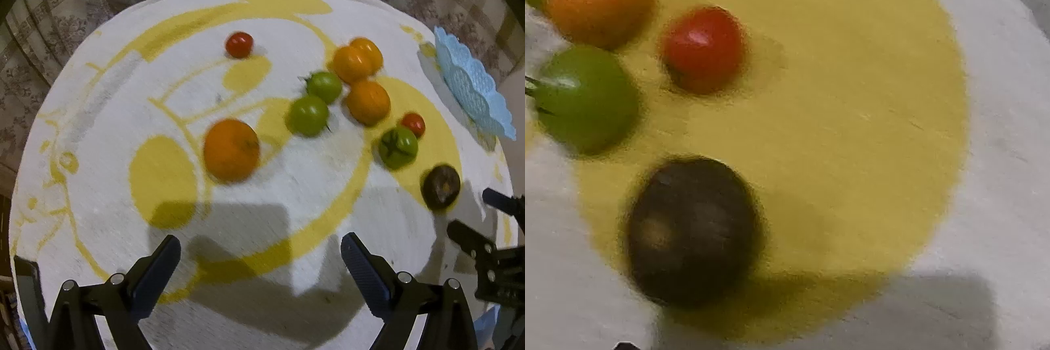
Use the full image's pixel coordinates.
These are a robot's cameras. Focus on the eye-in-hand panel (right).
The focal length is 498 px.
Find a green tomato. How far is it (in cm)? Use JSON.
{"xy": [586, 99], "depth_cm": 13.0}
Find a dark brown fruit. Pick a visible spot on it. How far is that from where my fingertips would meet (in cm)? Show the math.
Where the fingertips would meet: pixel (849, 346), depth ≈ 12.9 cm
Dark brown fruit: pixel (693, 238), depth ≈ 11.2 cm
Forward = object depth − fingertip depth = 11.2 − 12.9 = -1.7 cm
Right of the fingertips ≈ -3.7 cm
Down from the fingertips ≈ -3.0 cm
Distance = √(forward² + right² + down²) = √((-1.7)² + (-3.7)² + (-3.0)²) = 5.1 cm
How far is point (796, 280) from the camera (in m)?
0.131
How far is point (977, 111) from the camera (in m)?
0.144
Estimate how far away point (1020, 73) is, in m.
0.147
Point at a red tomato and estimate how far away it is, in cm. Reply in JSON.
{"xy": [703, 49], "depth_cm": 14.1}
